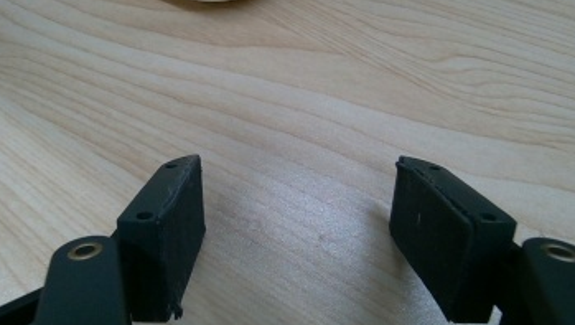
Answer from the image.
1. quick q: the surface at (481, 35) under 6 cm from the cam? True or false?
false
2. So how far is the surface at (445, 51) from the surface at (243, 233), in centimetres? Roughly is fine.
11
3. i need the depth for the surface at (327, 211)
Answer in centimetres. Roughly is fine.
11
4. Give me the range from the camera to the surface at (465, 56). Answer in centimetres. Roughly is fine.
15
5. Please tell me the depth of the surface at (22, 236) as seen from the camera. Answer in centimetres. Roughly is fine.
10
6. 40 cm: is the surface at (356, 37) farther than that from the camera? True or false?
false
